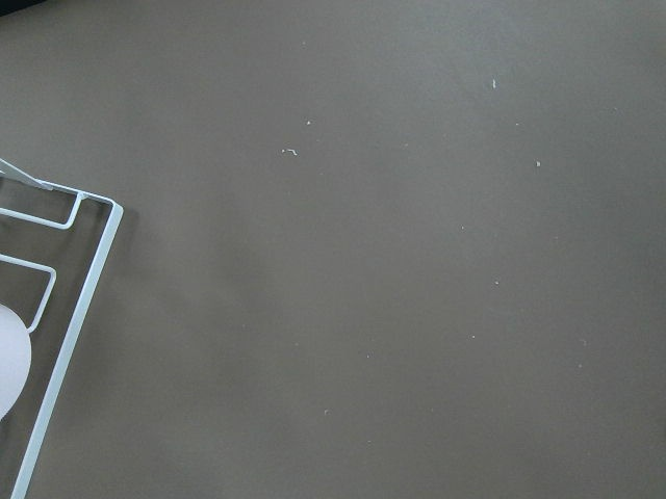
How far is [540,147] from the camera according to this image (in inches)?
14.45

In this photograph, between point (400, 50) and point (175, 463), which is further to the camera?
point (400, 50)

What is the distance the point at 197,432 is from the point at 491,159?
285 millimetres

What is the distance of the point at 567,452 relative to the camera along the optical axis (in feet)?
1.061

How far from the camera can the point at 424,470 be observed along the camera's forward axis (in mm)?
319

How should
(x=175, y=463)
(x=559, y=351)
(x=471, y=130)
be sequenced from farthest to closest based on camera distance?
(x=471, y=130)
(x=559, y=351)
(x=175, y=463)

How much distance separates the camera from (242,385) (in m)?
0.327

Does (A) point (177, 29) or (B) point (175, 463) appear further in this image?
(A) point (177, 29)

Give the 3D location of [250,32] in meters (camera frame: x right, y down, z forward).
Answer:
(-0.065, -0.173, 0.380)

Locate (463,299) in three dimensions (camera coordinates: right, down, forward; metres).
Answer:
(0.092, 0.034, 0.342)

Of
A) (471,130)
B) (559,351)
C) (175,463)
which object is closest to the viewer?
(175,463)

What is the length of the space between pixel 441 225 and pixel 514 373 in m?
0.115

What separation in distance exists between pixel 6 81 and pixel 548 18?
16.83 inches

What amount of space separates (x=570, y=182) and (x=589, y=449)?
0.189 m

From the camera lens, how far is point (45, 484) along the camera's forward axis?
0.311 metres

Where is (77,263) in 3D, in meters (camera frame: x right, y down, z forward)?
(-0.179, 0.008, 0.339)

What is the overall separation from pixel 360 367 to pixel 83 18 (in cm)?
34.3

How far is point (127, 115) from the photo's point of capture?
363mm

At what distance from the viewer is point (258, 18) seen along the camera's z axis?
0.383 metres

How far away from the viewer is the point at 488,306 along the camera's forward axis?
34.2 cm

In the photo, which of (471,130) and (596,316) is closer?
(596,316)

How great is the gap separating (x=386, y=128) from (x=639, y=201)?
196mm

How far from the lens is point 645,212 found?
359 mm
